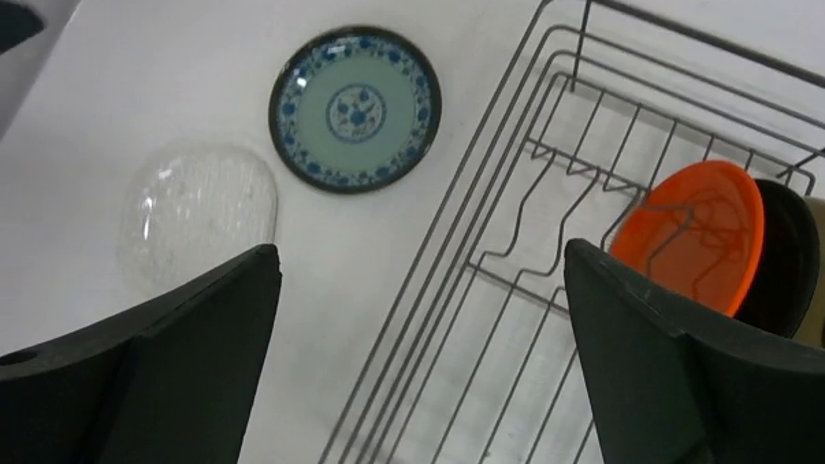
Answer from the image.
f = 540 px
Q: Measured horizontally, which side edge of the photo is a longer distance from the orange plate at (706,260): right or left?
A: left
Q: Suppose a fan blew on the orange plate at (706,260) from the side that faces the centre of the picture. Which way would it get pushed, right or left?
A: right
